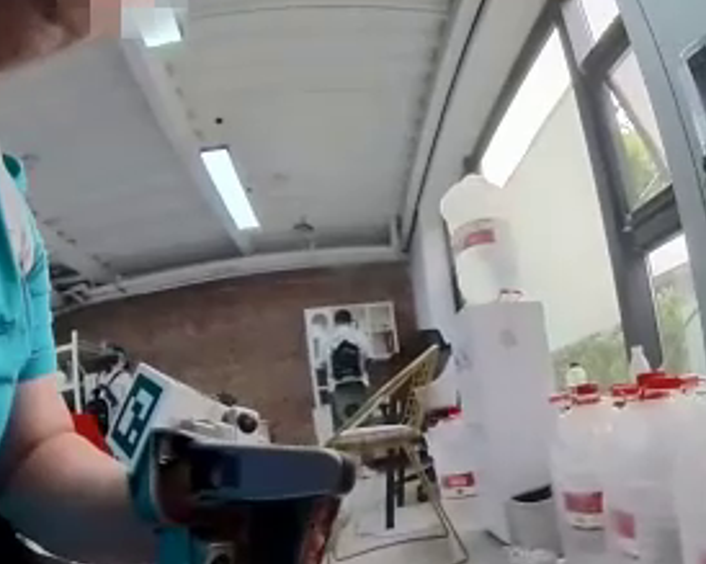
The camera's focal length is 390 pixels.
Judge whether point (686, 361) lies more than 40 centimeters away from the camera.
Yes.

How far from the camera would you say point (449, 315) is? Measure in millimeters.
Around 3828 millimeters.

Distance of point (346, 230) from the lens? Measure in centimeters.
Around 527.1 centimeters.

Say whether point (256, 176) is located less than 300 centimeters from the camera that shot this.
No.

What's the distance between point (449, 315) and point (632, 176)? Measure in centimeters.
Around 261.9 centimeters.

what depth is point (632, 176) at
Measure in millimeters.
Around 1342 millimeters.

